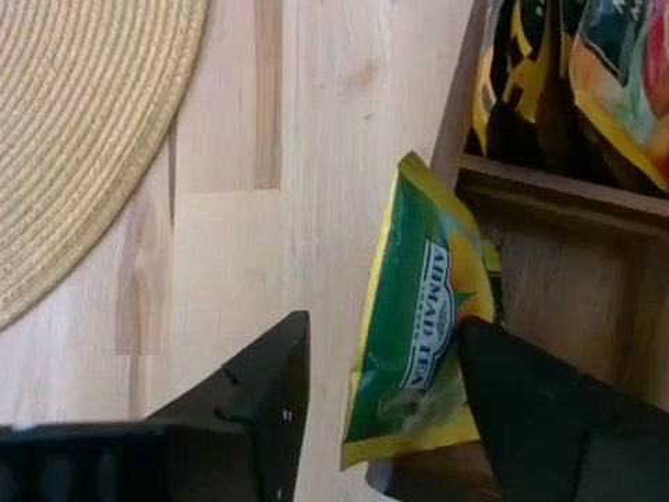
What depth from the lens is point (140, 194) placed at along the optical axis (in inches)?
7.25

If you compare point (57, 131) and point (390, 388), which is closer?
point (390, 388)

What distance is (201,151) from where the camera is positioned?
0.182 m

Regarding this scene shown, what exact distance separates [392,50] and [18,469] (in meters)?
0.175

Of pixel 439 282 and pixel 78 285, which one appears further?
pixel 78 285

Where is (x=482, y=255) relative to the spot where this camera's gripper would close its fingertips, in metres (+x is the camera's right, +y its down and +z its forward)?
(0.025, -0.019, 0.006)

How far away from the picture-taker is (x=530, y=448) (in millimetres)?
72

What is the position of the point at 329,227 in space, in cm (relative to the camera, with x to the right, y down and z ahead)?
(-0.2, -0.9, 17.1)

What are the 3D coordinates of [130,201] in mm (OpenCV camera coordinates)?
(-82, -20, 185)

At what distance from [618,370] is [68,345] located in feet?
0.673

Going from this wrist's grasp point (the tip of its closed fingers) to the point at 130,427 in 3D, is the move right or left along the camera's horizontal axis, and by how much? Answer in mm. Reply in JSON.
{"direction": "left", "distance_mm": 30}

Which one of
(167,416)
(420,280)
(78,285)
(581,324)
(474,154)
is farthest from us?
(78,285)

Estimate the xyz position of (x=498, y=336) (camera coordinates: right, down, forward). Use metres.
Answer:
(0.033, 0.017, 0.090)

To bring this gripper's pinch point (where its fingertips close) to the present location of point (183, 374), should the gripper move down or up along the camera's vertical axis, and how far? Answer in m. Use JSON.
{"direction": "down", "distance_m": 0.027}

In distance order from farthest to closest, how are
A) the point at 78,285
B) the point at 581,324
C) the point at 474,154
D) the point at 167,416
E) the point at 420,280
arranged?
the point at 78,285, the point at 581,324, the point at 474,154, the point at 420,280, the point at 167,416

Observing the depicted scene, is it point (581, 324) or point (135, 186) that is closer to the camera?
point (581, 324)

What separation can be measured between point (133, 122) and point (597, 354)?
19.5cm

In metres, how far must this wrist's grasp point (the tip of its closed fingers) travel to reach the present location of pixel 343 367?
0.062

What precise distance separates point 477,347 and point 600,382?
0.026m

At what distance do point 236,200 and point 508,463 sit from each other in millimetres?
133

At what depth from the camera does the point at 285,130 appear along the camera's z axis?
178 millimetres

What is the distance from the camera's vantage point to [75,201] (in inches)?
7.30

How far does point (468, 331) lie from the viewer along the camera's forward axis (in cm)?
9.8

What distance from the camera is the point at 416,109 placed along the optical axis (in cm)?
17.1

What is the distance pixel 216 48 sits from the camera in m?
0.186

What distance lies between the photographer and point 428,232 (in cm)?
9.7
